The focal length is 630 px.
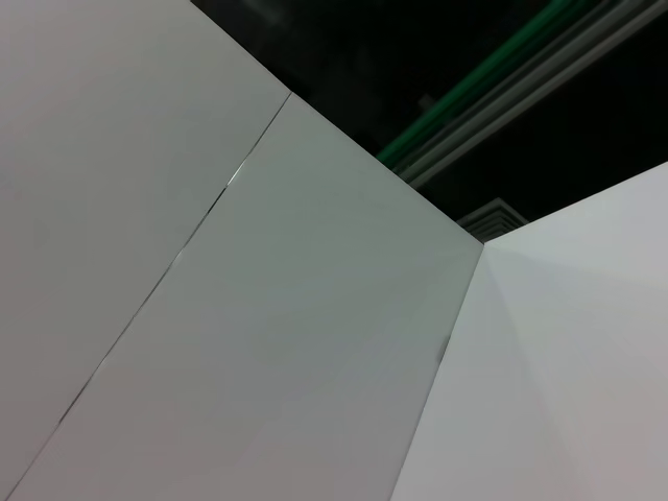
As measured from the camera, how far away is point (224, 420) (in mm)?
730

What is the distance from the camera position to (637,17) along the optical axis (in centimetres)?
187.5

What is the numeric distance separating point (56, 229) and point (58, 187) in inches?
1.87

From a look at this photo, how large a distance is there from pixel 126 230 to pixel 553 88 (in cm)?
174.3

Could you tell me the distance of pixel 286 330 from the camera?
79.8 cm

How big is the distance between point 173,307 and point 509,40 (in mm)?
1770

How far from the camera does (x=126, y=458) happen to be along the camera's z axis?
2.194 ft

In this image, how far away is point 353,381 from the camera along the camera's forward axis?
32.72 inches

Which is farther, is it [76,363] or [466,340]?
[466,340]

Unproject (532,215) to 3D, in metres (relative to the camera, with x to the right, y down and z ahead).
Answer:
(0.749, -0.143, 2.480)

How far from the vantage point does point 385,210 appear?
3.074 ft

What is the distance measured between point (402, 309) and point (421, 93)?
1.635 meters

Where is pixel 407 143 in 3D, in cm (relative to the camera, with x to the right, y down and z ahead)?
(26.3, -42.9, 249.9)

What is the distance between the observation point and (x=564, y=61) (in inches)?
80.13

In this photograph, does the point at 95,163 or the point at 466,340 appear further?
the point at 466,340

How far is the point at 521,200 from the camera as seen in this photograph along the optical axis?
245.4cm

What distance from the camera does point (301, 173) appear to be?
87.3 centimetres

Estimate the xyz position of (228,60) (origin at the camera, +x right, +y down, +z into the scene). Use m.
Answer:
(-0.153, -0.259, 0.858)

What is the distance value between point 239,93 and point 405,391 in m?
0.465

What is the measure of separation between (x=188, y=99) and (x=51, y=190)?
0.691 feet
